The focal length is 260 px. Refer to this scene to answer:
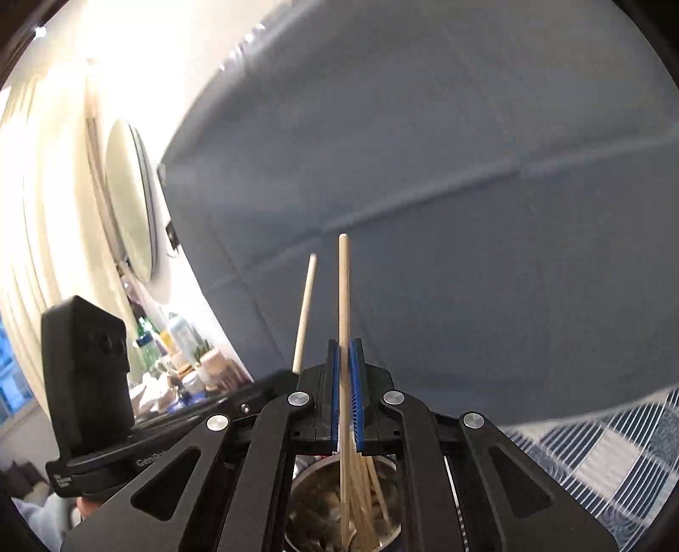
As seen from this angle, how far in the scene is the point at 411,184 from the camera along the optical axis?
0.681 ft

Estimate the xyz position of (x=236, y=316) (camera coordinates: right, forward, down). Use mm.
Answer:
(-193, 468, 63)

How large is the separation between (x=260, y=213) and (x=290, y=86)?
0.164 metres

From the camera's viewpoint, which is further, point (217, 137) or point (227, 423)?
point (217, 137)

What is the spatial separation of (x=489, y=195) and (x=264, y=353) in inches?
17.44

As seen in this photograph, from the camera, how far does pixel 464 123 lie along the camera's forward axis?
16.0cm

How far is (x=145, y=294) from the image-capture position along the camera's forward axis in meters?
0.841

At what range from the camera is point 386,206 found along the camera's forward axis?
227 millimetres

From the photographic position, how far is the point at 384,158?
0.209 m

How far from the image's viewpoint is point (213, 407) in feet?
0.488

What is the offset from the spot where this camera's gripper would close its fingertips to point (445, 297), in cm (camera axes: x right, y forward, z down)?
(10.1, 10.5, -2.3)

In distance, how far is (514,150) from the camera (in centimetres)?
14.8

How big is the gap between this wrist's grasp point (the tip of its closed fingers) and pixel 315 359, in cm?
26.8

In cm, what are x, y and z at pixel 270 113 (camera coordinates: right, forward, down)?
(-7.9, 25.0, -19.8)

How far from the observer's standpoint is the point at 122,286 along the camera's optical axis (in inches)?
33.58

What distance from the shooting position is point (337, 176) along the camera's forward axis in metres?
0.240

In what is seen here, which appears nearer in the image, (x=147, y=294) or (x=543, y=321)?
(x=543, y=321)

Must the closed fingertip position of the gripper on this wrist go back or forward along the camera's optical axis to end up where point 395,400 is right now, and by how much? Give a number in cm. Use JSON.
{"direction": "back", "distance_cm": 5.3}

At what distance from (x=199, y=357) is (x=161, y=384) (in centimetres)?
17.5

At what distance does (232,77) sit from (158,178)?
34.2cm

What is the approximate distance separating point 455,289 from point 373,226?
9.8cm

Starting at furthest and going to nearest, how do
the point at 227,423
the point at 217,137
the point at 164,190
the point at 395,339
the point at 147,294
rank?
the point at 147,294 → the point at 164,190 → the point at 217,137 → the point at 395,339 → the point at 227,423

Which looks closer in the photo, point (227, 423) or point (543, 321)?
point (227, 423)

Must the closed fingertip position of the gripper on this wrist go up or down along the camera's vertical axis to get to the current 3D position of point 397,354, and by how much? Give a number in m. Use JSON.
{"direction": "down", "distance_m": 0.048}

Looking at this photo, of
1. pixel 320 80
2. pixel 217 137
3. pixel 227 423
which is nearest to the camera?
pixel 227 423

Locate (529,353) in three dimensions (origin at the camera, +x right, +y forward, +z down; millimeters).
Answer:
(194, 205, 71)

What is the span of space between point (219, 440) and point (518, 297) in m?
0.240
